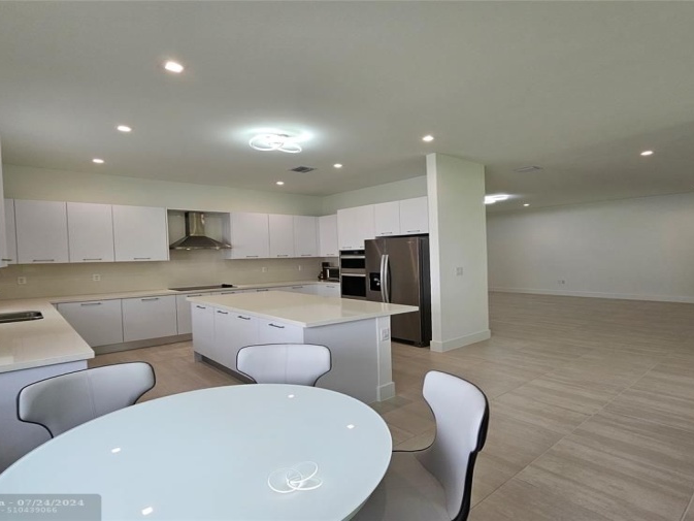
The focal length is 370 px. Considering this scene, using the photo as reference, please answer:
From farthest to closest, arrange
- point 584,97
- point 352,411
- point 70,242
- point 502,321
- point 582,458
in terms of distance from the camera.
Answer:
point 502,321
point 70,242
point 584,97
point 582,458
point 352,411

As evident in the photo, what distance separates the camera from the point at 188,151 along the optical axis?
4324mm

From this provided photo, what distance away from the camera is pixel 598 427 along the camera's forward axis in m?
2.65

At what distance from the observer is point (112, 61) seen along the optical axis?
7.64ft

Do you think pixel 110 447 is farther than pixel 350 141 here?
No

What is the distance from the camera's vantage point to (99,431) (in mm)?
1331

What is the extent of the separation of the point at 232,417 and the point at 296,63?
82.0 inches

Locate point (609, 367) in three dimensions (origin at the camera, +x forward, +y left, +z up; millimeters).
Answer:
(3958, -2884, -1173)

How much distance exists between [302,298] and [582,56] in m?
3.20

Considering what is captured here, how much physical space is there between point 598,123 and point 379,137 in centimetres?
215

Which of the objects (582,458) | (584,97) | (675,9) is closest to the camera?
(675,9)

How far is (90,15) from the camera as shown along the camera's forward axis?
1890 mm

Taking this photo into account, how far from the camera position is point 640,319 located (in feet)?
21.4

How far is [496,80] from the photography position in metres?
2.65

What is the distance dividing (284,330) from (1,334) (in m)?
1.88

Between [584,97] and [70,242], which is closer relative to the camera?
[584,97]

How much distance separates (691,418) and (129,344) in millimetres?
6196

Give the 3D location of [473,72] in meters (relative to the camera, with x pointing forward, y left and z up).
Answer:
(2.52, -0.88, 1.29)

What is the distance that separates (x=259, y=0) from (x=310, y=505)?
2.05 m

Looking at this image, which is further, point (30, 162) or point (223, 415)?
point (30, 162)

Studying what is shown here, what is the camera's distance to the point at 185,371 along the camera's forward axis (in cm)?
429

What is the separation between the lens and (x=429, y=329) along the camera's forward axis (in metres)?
5.13

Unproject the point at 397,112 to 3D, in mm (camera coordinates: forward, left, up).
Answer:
(3236, -450, 1290)
